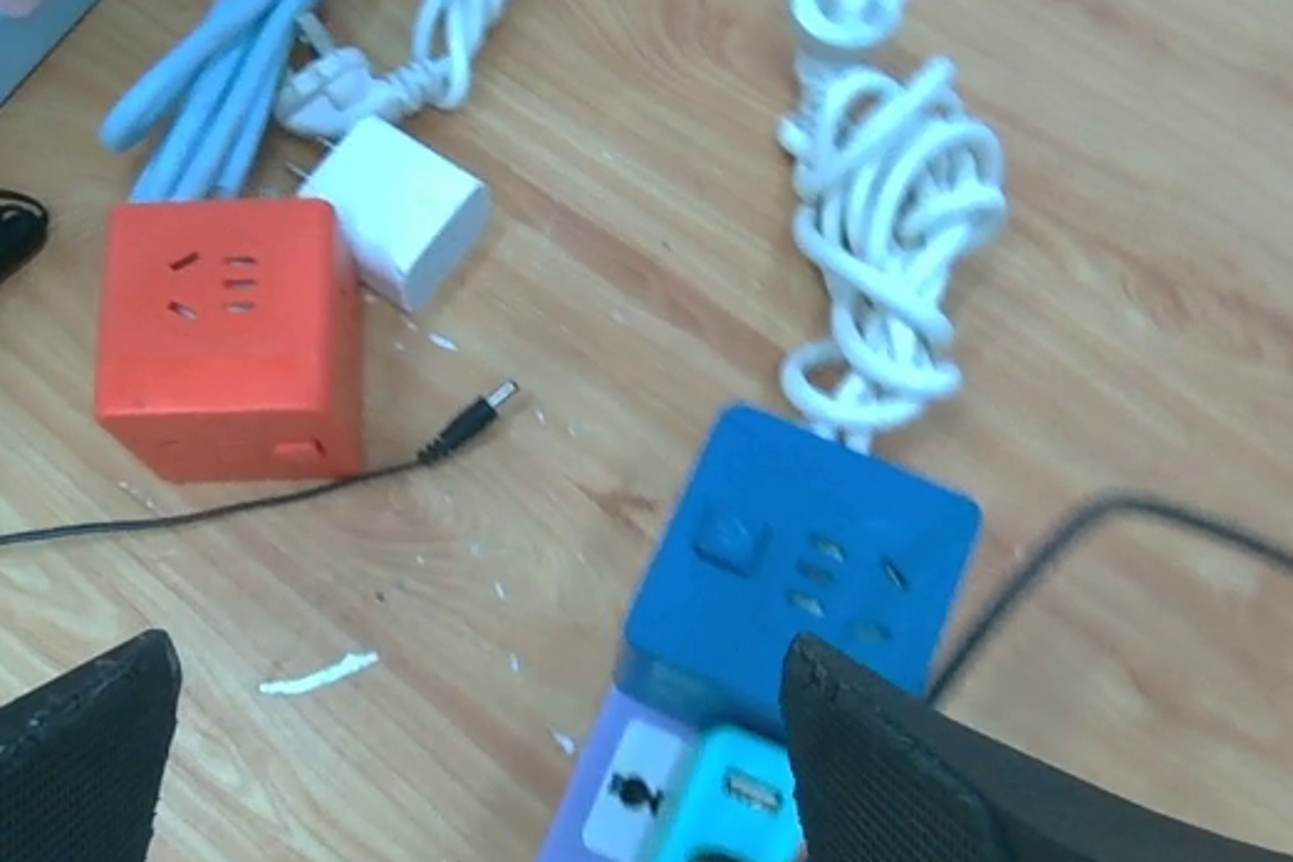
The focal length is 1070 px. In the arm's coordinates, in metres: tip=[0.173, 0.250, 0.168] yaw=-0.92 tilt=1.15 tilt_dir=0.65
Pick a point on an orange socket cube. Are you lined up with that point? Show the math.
Orange socket cube: at (226, 360)
Spot straight below the gripper: (498, 743)
Gap right in the picture: about -0.067 m
Gap up in the picture: about 0.087 m
Picture right, in the arm's axes = (cos(yaw), sin(yaw)) = (cos(-0.92), sin(-0.92)) = (0.606, -0.796)
Picture up, in the arm's axes = (-sin(yaw), cos(yaw)) = (0.796, 0.606)
Move = gap right * picture right + gap up * picture up = -0.067 * (0.606, -0.796) + 0.087 * (0.796, 0.606) = (0.029, 0.106) m
Goal = tip + move = (0.173, 0.250) + (0.029, 0.106) = (0.202, 0.356) m
Length of the move = sqrt(0.029^2 + 0.106^2) = 0.110 m
Lined up (within 0.02 m)? 0.110 >= 0.02, so no
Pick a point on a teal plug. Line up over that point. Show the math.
Teal plug: at (729, 813)
Spot straight below the gripper: (498, 743)
Gap right in the picture: about 0.050 m
Gap up in the picture: about -0.020 m
Picture right, in the arm's axes = (cos(yaw), sin(yaw)) = (cos(-0.92), sin(-0.92)) = (0.606, -0.796)
Picture up, in the arm's axes = (-sin(yaw), cos(yaw)) = (0.796, 0.606)
Move = gap right * picture right + gap up * picture up = 0.050 * (0.606, -0.796) + (-0.020) * (0.796, 0.606) = (0.014, -0.052) m
Goal = tip + move = (0.173, 0.250) + (0.014, -0.052) = (0.187, 0.198) m
Length of the move = sqrt(0.014^2 + (-0.052)^2) = 0.054 m
Lined up before moving (within 0.02 m)? 0.054 >= 0.02, so no
